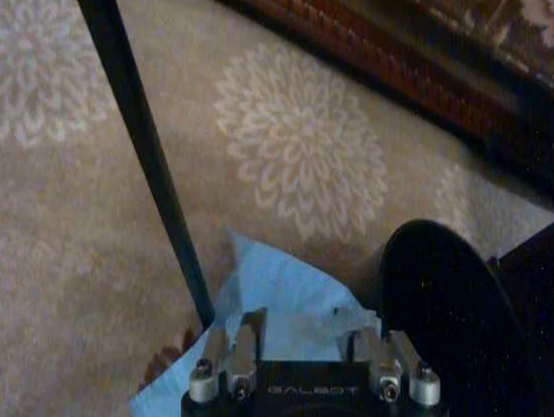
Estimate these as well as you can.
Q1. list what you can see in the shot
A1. A patterned beige carpet, a light blue sheet, a thin black pole, a dark rounded object, reddish-brown trim and the gripper.

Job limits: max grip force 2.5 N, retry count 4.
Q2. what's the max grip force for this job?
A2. The max grip force is 2.5 N.

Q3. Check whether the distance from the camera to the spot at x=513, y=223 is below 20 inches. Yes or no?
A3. No

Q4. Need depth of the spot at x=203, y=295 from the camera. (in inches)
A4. Around 17.4 inches

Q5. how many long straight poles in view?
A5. There is one.

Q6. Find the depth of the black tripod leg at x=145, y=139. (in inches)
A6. Around 10.7 inches

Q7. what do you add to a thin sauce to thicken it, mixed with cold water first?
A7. cornstarch

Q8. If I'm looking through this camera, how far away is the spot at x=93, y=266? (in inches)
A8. Around 19.0 inches

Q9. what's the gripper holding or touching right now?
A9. a light blue crinkled sheet

